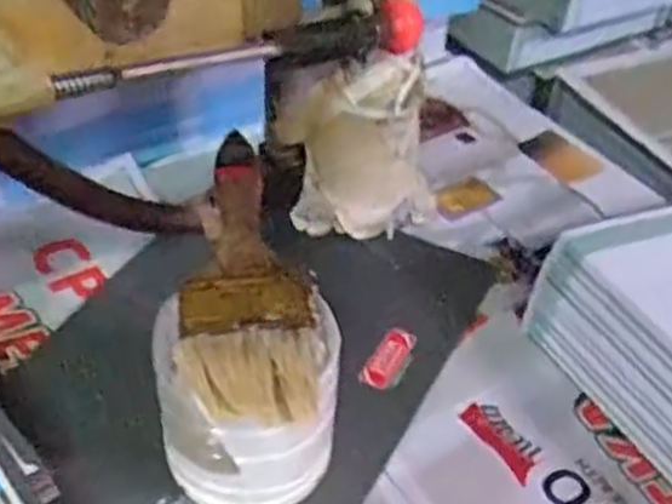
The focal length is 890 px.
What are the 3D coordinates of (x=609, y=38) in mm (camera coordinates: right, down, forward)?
(351, -274, 1133)

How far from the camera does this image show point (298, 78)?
527mm

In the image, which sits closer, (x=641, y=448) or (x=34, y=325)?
(x=641, y=448)

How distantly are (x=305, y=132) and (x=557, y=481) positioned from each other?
24.8cm

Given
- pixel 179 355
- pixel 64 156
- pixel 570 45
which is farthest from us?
pixel 570 45

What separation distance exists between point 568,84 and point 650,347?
2.062 feet

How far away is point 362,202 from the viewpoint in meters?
0.54

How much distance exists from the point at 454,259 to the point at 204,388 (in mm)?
264

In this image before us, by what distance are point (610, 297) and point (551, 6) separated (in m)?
0.68

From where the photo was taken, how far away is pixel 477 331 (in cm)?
55.9

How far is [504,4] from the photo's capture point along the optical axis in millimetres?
1119

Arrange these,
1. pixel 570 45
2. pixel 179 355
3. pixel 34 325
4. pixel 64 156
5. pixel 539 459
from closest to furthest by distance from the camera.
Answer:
pixel 179 355 < pixel 539 459 < pixel 34 325 < pixel 64 156 < pixel 570 45

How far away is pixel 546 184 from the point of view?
2.233 feet

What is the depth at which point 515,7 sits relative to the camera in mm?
1109

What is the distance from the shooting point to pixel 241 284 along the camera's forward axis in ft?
1.36

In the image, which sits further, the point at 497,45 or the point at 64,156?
the point at 497,45

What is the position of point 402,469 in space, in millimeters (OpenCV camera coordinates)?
(36, 116, 472)

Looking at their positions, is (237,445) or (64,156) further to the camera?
(64,156)

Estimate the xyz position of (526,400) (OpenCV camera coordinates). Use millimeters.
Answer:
(111, 87, 518)

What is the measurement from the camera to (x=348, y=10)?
484 mm

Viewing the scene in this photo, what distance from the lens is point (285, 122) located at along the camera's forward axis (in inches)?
21.36

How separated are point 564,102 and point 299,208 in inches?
23.91

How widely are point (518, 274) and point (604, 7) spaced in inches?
23.82
